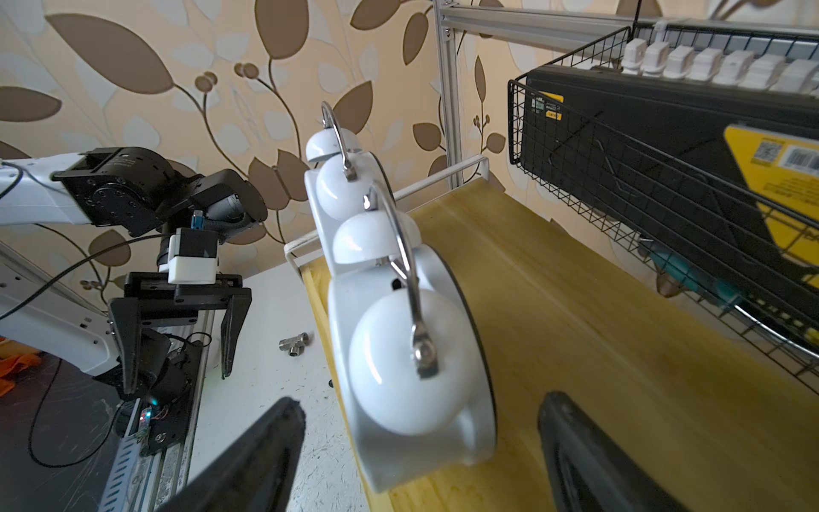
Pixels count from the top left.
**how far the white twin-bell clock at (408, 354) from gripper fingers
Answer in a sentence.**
The white twin-bell clock at (408, 354) sits 0.026 m from the gripper's fingertips.

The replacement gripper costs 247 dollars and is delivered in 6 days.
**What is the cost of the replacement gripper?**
247 dollars

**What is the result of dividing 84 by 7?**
12

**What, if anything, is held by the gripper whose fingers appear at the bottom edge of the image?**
The gripper does not appear to be holding anything.

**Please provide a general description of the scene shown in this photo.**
White objects with glossy domes and chrome handles stand on a wooden surface in front of a wall with leaf-patterned wallpaper. A robotic arm with a black gripper is visible on the left, above a white surface with a small metallic item on it. A black wire basket containing a dark box with a yellow label is on the right.

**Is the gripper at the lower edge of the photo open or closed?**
Open

